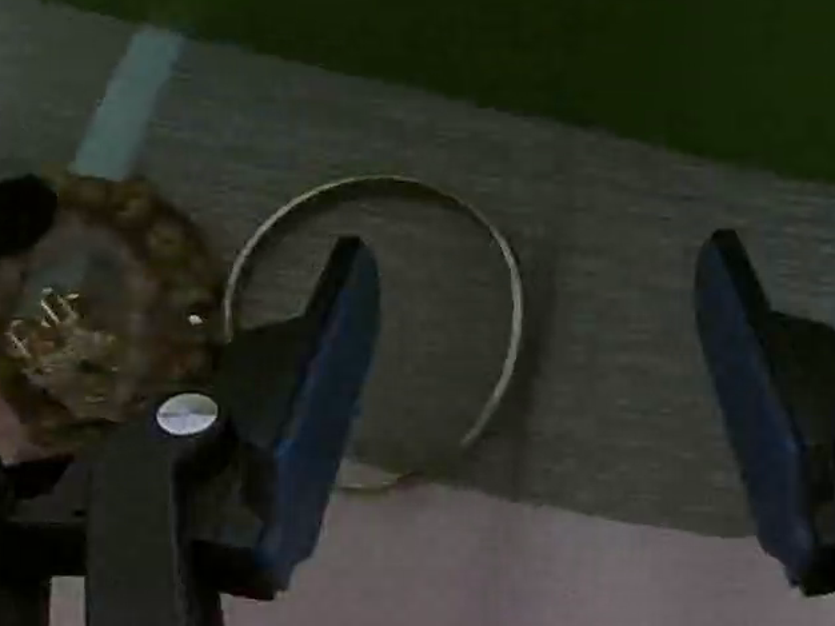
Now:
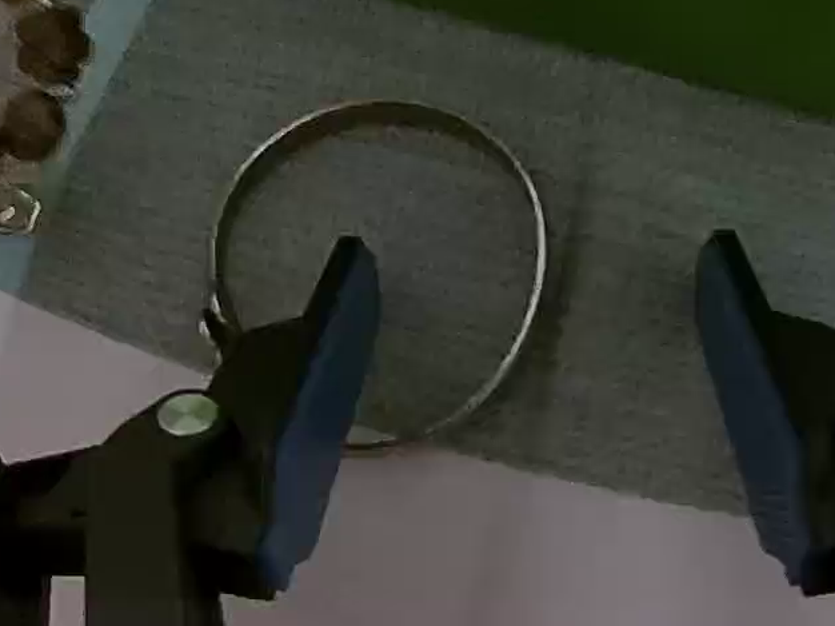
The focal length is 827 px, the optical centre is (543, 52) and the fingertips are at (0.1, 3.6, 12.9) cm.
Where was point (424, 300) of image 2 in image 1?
[414, 353]
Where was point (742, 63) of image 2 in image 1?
[698, 129]
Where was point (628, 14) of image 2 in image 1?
[591, 91]
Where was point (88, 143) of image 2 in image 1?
[110, 224]
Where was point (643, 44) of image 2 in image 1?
[607, 114]
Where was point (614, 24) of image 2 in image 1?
[580, 97]
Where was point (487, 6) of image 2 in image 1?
[464, 84]
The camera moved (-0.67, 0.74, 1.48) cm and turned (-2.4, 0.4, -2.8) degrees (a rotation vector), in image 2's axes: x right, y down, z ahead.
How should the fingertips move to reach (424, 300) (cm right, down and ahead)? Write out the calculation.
In image 1: (414, 353)
Lens distortion: too large to triangulate
Depth by eye ≈ 13.0 cm
Right of the camera = (x − centre x) × depth ÷ focal length = (424 − 543) × 13.0 ÷ 827 = -1.9 cm
Down from the camera = (y − centre y) × depth ÷ focal length = (300 − 52) × 13.0 ÷ 827 = 3.9 cm
From the fingertips = (right, down, depth) − fingertips = (-1.9, 3.9, 13.0) − (0.1, 3.6, 12.9) = (-2.0, 0.3, 0.1) cm
If I closed now, would that point be between the fingertips? maybe
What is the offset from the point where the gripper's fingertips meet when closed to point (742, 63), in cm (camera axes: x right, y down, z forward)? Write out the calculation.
In image 1: (698, 129)
Lens distortion: small
Without the rotation = (698, 129) rotated by (2.4, -0.4, 2.8) degrees = (688, 101)
Parallax in x = 688 − 742 = -54 px
Pixels from centre = 688 − 543 = 145 px
Depth = (focal length × move right − pixels from centre × move ahead) ÷ parallax = (827 × (-0.67) − 145 × 1.48) ÷ (-54) = (-554.09 − 214.6) ÷ (-54) = -768.69 ÷ (-54) = 14.2 cm
Right of the camera = (x − centre x) × depth ÷ focal length = (742 − 543) × 14.2 ÷ 827 = 3.4 cm
Down from the camera = (y − centre y) × depth ÷ focal length = (63 − 52) × 14.2 ÷ 827 = 0.2 cm
From the fingertips = (right, down, depth) − fingertips = (3.4, 0.2, 14.2) − (0.1, 3.6, 12.9) = (3.3, -3.4, 1.3) cm
If I closed now, would that point be between the fingertips? no
